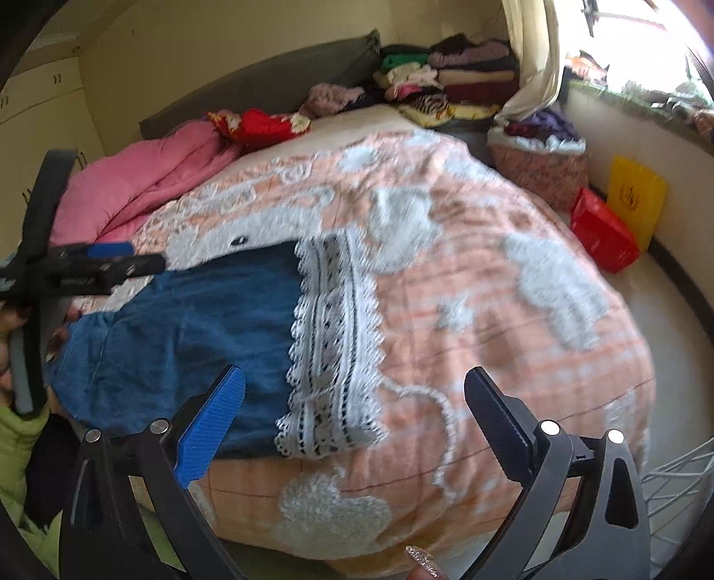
Q1. What distance is the point at (435, 88) from the camera at? Round it. Reply in plain English.
A1. I'd estimate 48 inches.

Q2. farther from camera: the point at (397, 204) or the point at (552, 413)? Reply in plain English.
A2. The point at (397, 204) sits farther back.

Q3. Determine the additional camera distance of the point at (203, 109) over the point at (571, 381). Round it. Reply in plain English.
A3. Looks like 57 inches.

Q4. how far away is the point at (313, 327) from the camera in this shot
Round it. Reply in plain English.
A4. 8 inches.

